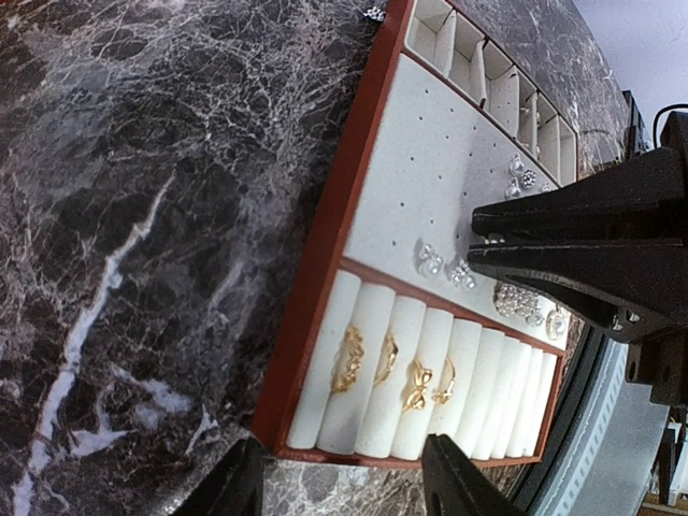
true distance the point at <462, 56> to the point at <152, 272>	7.4 in
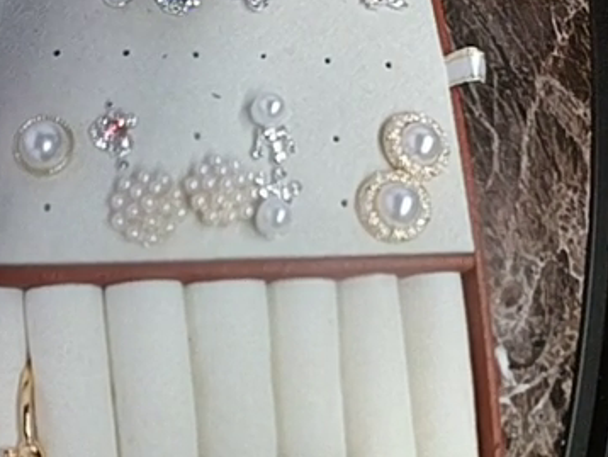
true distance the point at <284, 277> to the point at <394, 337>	1.0 in
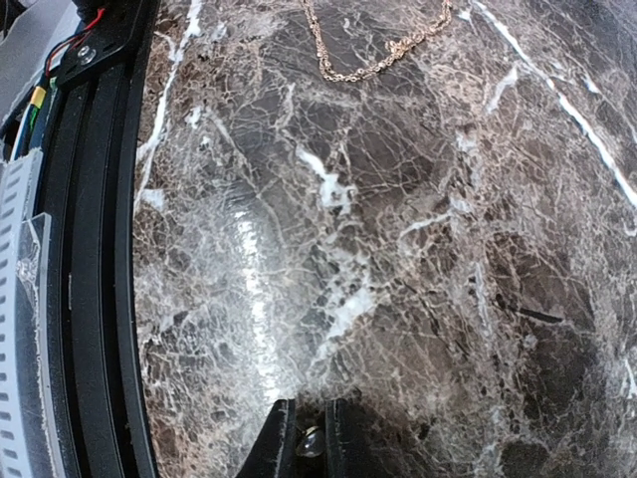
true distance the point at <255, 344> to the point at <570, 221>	4.7 in
